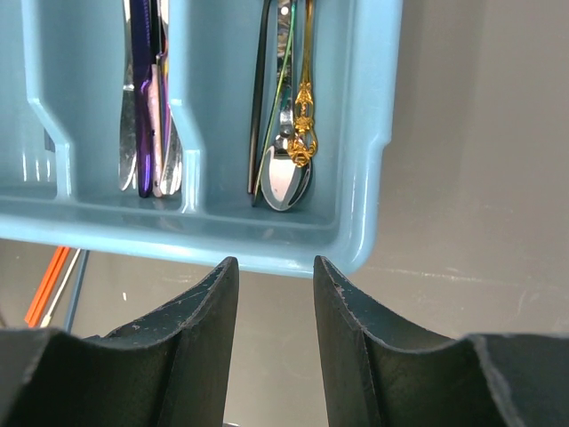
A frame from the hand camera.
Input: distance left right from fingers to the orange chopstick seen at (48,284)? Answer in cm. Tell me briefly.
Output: About 25.6 centimeters to the left.
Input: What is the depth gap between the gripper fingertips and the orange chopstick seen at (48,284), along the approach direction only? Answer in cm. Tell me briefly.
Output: 10.7 centimeters ahead.
